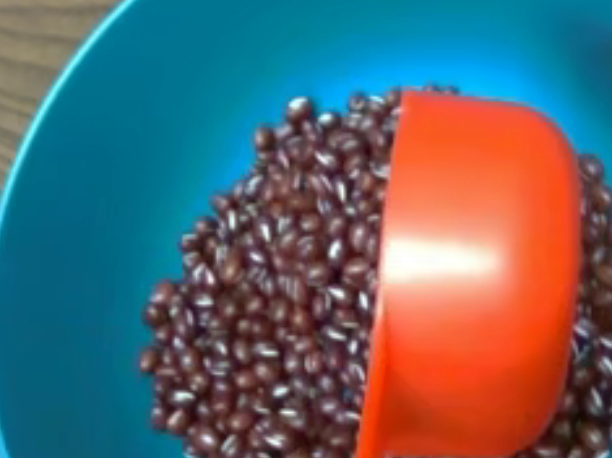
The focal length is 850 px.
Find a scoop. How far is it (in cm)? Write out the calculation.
Location: (480, 232)
Opposite edges: (374, 327), (568, 350)
Size in pixels = sqrt((568 - 374)^2 + (350 - 327)^2) = 195 px
Actual size: about 3.0 cm
Distance = focal length * actual size / size in pixels = 850 * 3.0 / 195 = 13.1 cm
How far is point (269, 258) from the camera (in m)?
0.23
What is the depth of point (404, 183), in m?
0.12
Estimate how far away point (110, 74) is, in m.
0.20
